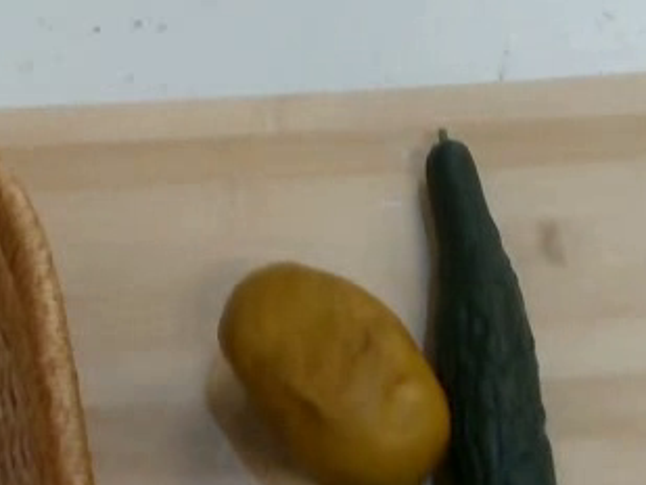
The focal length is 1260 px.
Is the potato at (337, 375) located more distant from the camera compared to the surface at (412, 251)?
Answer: no
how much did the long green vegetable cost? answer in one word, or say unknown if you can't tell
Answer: unknown
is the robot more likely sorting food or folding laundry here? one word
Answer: sorting
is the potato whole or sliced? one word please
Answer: whole
